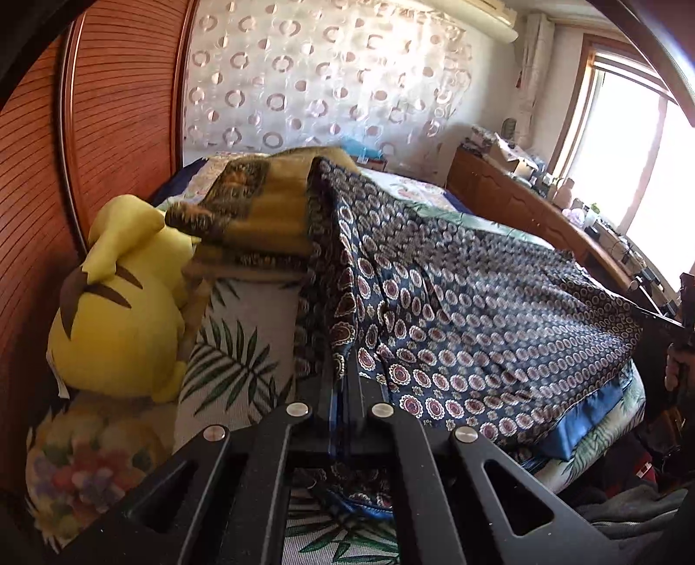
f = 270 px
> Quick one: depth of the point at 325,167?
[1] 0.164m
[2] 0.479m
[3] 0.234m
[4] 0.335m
[3] 0.234m
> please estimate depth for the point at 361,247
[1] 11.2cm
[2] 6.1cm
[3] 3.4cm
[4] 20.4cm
[4] 20.4cm
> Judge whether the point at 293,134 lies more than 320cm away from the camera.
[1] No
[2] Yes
[1] No
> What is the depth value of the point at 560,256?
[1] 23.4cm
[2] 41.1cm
[2] 41.1cm
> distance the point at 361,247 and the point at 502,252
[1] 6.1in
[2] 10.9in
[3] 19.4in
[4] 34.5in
[2] 10.9in
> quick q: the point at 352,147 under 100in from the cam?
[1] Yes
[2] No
[1] Yes
